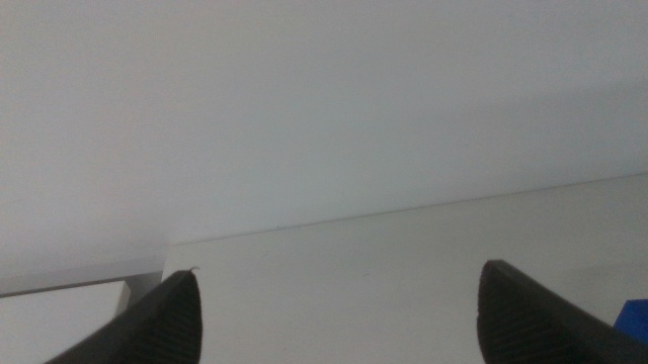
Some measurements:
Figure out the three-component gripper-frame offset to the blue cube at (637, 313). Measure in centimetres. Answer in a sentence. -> The end effector reaches the blue cube at (637, 313) with its fingertips after moving 25.7 cm to the right, 16.7 cm down and 21.7 cm forward.
